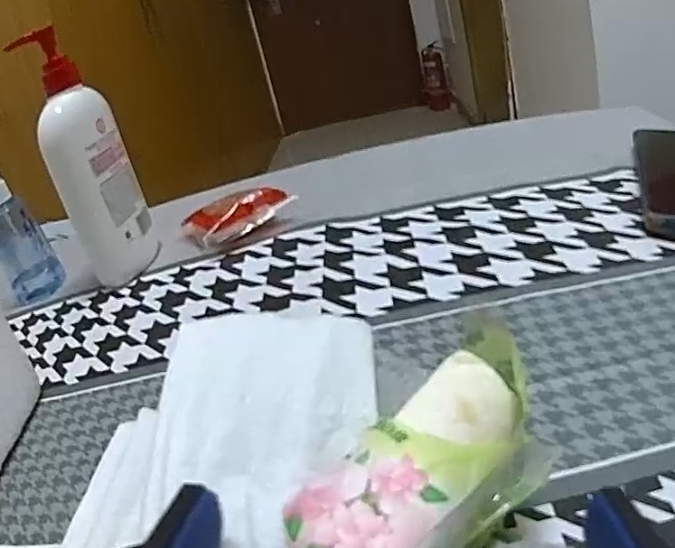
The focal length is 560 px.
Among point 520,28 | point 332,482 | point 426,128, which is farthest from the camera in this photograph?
point 426,128

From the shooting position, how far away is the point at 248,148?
298.0 cm

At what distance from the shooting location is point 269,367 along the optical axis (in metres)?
0.161

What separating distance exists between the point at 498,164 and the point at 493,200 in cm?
6.6

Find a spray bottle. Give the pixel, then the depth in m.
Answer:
(17, 245), 0.411 m

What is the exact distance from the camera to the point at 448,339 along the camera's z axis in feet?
0.774

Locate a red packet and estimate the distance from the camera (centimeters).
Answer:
(239, 218), 38.0 centimeters

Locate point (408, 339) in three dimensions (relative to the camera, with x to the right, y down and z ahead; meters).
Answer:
(0.032, 0.029, 0.243)

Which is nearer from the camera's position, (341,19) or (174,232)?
(174,232)

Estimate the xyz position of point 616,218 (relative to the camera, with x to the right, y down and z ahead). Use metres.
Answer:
(0.161, -0.036, 0.294)

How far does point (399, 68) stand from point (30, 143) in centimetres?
284.1

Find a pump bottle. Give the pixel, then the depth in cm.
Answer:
(94, 181), 35.7 cm

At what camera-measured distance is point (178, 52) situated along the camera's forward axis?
2121 mm

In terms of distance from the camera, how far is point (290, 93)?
12.430ft

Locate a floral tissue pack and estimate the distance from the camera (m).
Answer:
(374, 543), 0.101 m

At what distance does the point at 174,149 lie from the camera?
1972 mm

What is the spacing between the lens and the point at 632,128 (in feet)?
1.393

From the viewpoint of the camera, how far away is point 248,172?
114.16 inches

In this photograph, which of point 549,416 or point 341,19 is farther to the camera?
point 341,19

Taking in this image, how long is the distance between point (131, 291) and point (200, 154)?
6.400 ft

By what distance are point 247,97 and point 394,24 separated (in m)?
1.189
